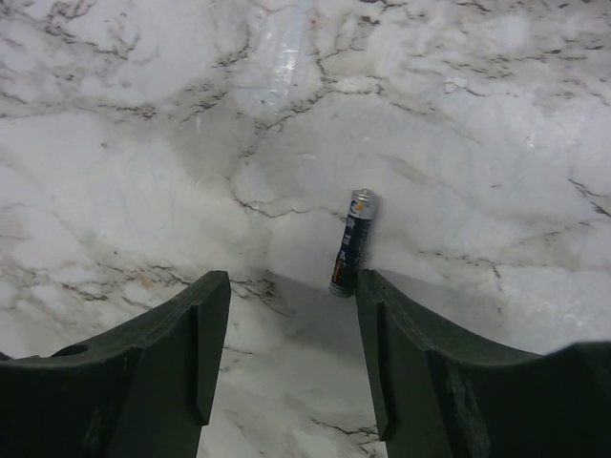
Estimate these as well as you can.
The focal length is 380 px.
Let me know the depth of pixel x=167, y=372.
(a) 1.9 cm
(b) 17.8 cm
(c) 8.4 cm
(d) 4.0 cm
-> c
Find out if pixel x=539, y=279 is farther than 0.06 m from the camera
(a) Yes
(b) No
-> a
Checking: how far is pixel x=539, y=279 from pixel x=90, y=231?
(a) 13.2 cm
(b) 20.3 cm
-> b
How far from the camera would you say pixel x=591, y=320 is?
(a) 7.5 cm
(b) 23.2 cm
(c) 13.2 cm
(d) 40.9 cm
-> c
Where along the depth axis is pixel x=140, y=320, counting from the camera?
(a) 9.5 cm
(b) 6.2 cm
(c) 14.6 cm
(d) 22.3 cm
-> a
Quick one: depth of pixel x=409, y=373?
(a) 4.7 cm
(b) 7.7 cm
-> b
